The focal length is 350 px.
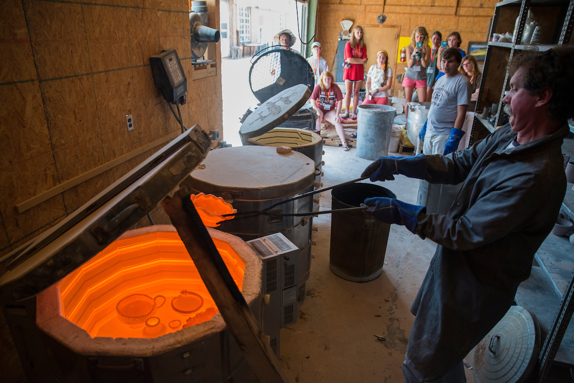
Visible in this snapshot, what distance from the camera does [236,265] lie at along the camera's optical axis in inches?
70.8

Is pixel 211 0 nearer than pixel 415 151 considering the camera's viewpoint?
Yes

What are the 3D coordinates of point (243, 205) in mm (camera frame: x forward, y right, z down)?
(2291, -286, 95)

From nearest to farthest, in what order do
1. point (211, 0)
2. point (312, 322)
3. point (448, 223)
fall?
point (448, 223)
point (312, 322)
point (211, 0)

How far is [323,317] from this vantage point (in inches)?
115

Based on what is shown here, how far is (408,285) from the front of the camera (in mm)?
3342

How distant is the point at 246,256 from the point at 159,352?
2.09ft

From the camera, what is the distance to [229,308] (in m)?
1.00

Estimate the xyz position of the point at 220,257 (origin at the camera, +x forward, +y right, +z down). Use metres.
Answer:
(1.01, -0.19, 0.19)

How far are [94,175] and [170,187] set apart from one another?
1.58 metres

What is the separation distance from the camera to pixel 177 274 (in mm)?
2045

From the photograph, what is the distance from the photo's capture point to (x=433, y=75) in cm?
799

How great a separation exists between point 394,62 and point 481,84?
663 centimetres

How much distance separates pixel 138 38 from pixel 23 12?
889 mm

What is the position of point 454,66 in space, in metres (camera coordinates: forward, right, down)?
(4.47, 2.16, -1.61)

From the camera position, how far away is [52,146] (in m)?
1.81

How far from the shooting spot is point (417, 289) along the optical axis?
3.26 metres

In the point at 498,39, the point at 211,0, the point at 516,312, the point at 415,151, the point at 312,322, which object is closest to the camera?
the point at 516,312

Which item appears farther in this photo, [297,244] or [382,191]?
[382,191]

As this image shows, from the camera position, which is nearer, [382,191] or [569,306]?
[569,306]

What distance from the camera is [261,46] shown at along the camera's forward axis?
11250 millimetres

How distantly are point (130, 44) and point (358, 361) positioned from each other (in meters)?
2.73

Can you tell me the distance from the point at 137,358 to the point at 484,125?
4534 millimetres
